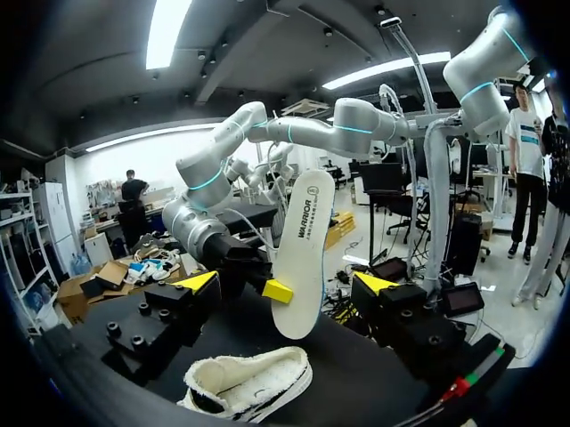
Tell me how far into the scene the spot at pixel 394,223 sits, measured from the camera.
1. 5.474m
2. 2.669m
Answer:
2. 2.669m
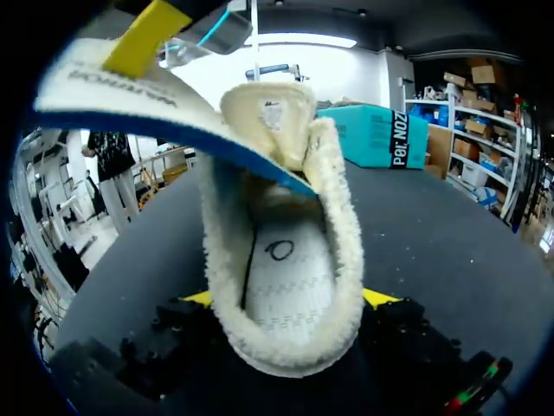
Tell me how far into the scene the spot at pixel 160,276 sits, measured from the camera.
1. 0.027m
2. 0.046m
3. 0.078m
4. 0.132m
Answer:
4. 0.132m
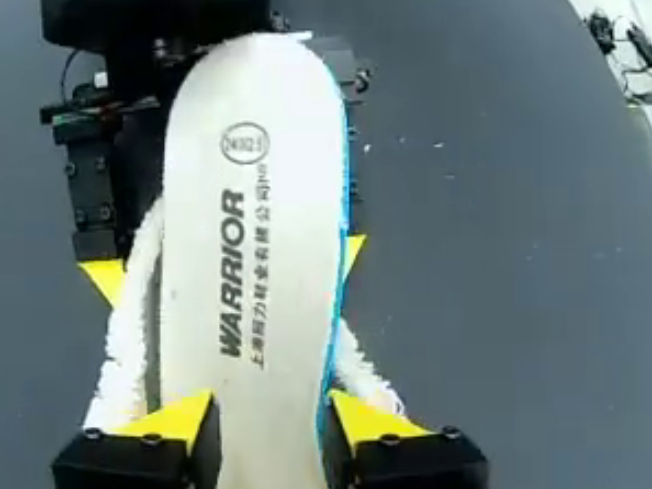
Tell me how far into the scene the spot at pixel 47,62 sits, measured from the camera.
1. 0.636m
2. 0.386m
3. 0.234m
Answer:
3. 0.234m
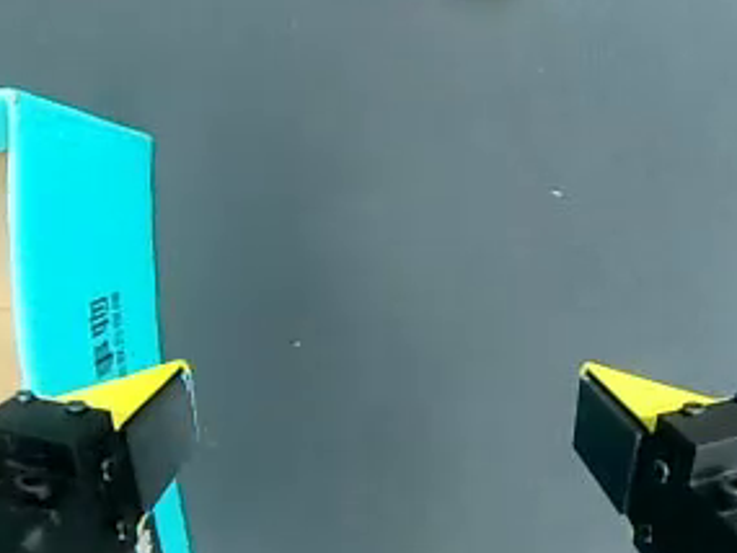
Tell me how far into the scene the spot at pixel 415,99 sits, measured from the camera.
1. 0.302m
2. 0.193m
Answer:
1. 0.302m
